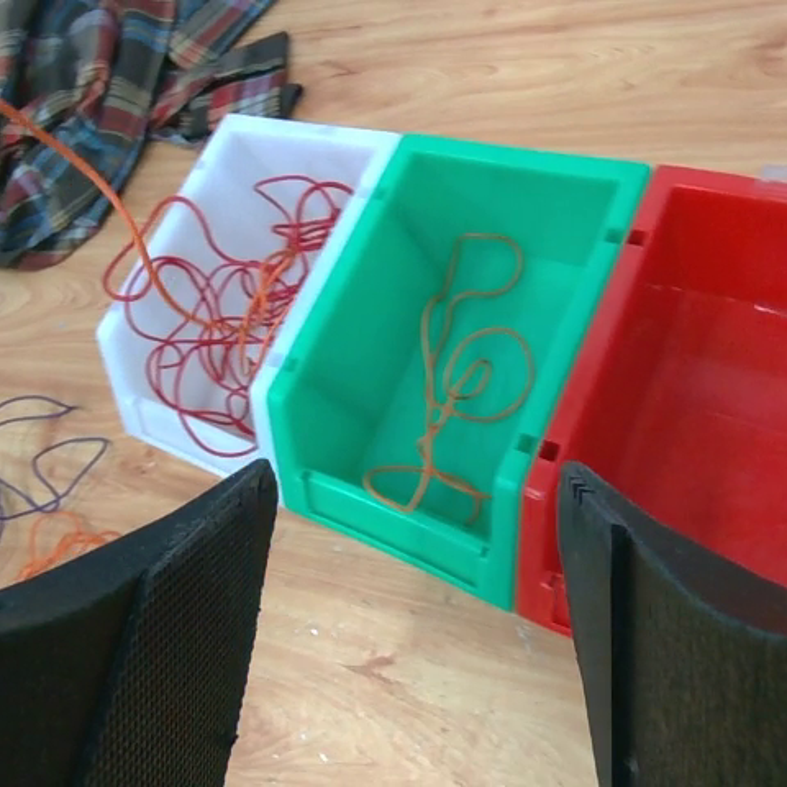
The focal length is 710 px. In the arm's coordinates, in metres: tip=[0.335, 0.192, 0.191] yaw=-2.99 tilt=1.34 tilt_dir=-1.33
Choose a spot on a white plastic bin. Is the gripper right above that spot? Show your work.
White plastic bin: at (261, 148)
Spot straight below the gripper: (579, 609)
Gap right in the image ≈ -0.139 m
Gap up in the image ≈ 0.237 m
Image right, in the arm's axes = (cos(yaw), sin(yaw)) = (cos(-2.99), sin(-2.99)) = (-0.989, -0.151)
Image up, in the arm's axes = (-sin(yaw), cos(yaw)) = (0.151, -0.989)
Move = gap right × image right + gap up × image up = -0.139 × (-0.989, -0.151) + 0.237 × (0.151, -0.989) = (0.173, -0.213) m
New position = tip + move = (0.335, 0.192) + (0.173, -0.213) = (0.508, -0.021) m
Distance to move = √(0.173² + (-0.213)²) = 0.274 m
Lined up (within 0.02 m)? 0.274 ≥ 0.02, so no
